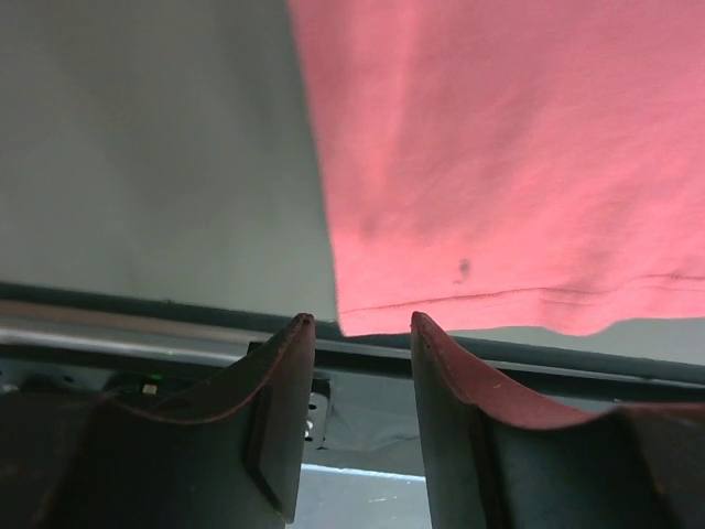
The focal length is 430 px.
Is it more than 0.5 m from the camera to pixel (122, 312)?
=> No.
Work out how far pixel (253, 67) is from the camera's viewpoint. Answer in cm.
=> 13.8 cm, roughly.
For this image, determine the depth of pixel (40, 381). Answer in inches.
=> I'd estimate 10.1 in.
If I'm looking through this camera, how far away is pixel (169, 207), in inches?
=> Somewhere near 7.0 in.
